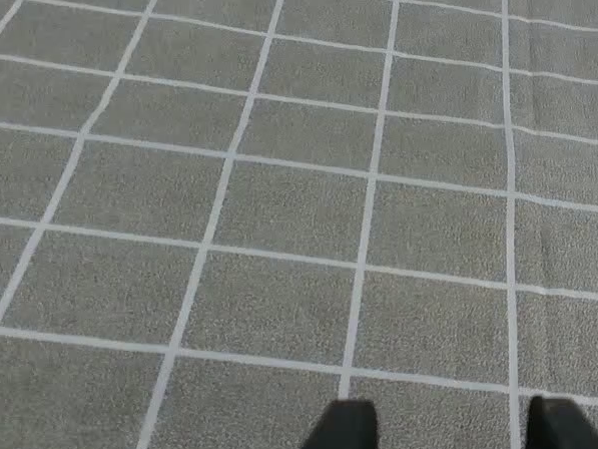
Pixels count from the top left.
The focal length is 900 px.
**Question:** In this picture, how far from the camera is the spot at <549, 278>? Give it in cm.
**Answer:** In camera coordinates, the spot at <549, 278> has a depth of 28.5 cm.

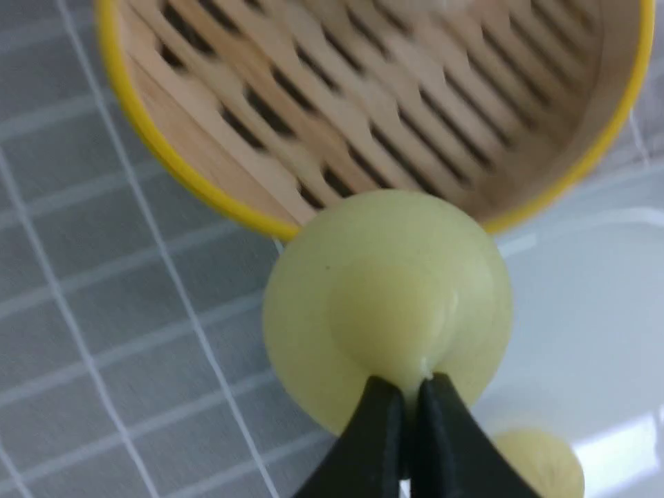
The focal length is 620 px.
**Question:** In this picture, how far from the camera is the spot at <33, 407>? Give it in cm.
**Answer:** In camera coordinates, the spot at <33, 407> has a depth of 27.3 cm.

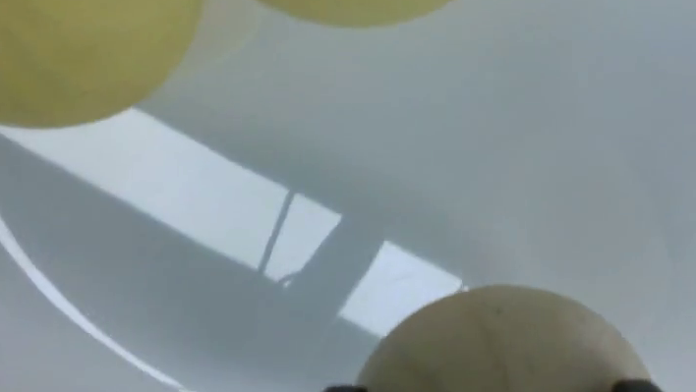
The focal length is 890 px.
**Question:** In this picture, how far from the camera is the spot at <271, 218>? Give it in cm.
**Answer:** In camera coordinates, the spot at <271, 218> has a depth of 17.9 cm.

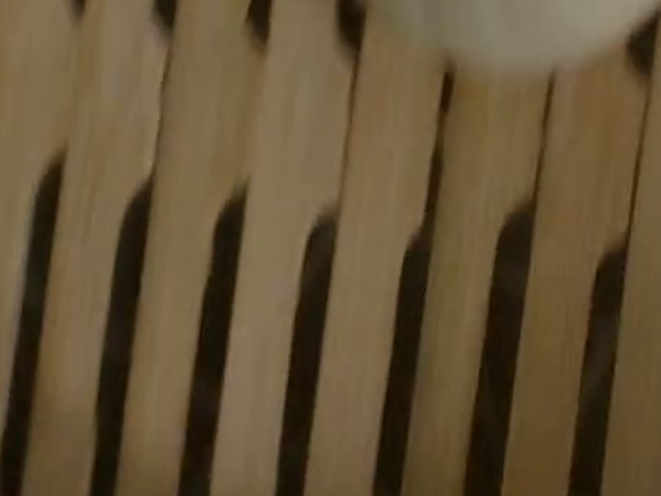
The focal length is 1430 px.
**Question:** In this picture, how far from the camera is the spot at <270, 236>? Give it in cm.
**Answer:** In camera coordinates, the spot at <270, 236> has a depth of 21.4 cm.

